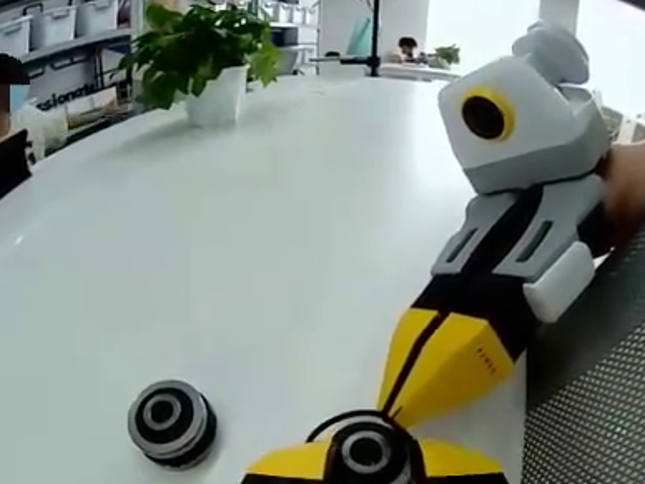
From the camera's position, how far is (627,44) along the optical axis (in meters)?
3.021

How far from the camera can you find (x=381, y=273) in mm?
251

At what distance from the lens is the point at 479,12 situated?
13.224 feet

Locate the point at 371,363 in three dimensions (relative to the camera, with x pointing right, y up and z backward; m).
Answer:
(0.026, -0.066, -0.182)

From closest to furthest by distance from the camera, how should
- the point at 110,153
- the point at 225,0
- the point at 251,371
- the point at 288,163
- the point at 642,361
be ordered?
1. the point at 642,361
2. the point at 251,371
3. the point at 288,163
4. the point at 110,153
5. the point at 225,0

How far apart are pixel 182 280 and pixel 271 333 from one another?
0.097m

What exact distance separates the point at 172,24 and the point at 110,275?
0.644 metres

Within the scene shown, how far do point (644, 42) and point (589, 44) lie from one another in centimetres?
93.0

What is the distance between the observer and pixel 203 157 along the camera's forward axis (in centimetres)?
52.8

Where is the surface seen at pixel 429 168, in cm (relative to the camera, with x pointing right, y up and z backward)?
(13.8, 9.9, -44.1)

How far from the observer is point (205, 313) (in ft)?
0.733

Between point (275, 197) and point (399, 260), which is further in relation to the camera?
point (275, 197)

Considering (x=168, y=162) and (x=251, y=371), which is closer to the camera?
(x=251, y=371)

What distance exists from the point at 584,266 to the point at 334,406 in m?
0.131

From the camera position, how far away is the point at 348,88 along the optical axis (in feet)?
3.875

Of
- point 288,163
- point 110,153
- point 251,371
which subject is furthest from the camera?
point 110,153

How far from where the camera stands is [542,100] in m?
0.121

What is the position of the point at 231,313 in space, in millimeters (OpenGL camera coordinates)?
(-60, -45, -222)

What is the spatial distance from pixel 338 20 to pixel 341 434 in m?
5.927

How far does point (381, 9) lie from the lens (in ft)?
15.239

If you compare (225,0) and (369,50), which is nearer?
(369,50)

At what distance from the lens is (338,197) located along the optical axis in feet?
1.199

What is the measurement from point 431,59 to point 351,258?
4198mm
